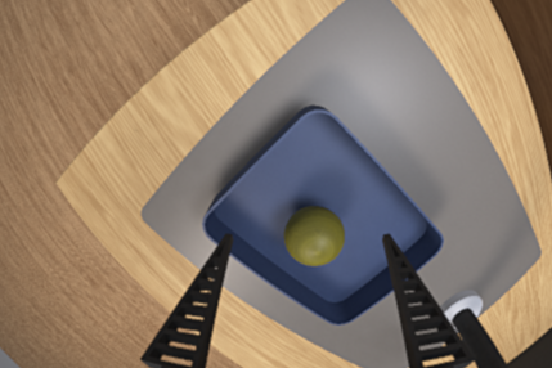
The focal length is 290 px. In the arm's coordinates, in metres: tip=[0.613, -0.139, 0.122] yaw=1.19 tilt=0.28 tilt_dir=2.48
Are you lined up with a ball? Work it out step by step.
Ball: at (314, 236)
Going straight down, the gripper lands at: (294, 150)
Offset right in the image: about 0.016 m
Offset up in the image: about -0.071 m
Image right, in the arm's axes = (cos(yaw), sin(yaw)) = (cos(1.19), sin(1.19)) = (0.372, 0.928)
Image up, in the arm's axes = (-sin(yaw), cos(yaw)) = (-0.928, 0.372)
Move = offset right * image right + offset up * image up = 0.016 * (0.372, 0.928) + (-0.071) * (-0.928, 0.372) = (0.072, -0.012) m
Goal = tip + move = (0.613, -0.139) + (0.072, -0.012) = (0.685, -0.151) m
Length of the move = sqrt(0.072^2 + (-0.012)^2) = 0.073 m
Lined up (within 0.02 m)? 0.073 >= 0.02, so no
